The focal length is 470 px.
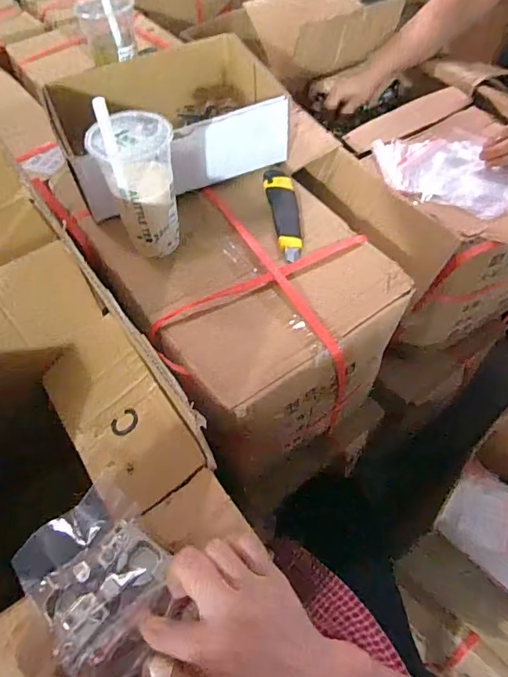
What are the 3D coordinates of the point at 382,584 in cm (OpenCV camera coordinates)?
(24.4, 46.6, 88.4)

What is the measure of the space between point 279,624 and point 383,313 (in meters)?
0.36

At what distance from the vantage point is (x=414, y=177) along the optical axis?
0.70 metres

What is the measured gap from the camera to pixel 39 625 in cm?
36.3

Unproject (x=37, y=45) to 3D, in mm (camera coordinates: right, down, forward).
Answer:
(-471, -636, 1015)

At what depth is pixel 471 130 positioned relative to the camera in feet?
2.50

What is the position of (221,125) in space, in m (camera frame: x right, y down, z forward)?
(-0.043, -0.283, 0.622)

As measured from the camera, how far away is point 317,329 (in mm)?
547

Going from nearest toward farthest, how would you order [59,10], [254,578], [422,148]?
[254,578]
[422,148]
[59,10]

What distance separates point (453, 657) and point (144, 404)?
0.67 m

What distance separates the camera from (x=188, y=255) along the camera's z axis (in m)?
0.61

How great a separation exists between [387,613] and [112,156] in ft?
2.92

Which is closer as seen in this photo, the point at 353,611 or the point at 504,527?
the point at 353,611

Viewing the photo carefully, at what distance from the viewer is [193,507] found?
1.413 feet

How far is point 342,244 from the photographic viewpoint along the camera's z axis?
1.999ft

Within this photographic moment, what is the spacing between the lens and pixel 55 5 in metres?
1.10

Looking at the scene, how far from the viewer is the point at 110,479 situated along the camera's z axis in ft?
1.60

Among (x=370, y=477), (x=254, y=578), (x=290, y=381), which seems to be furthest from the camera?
(x=370, y=477)

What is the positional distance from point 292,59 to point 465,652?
1.01m

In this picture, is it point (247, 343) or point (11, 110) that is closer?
point (247, 343)

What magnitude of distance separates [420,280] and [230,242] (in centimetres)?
26.3

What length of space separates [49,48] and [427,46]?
79.1 centimetres

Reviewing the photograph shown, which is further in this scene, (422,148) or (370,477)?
(370,477)
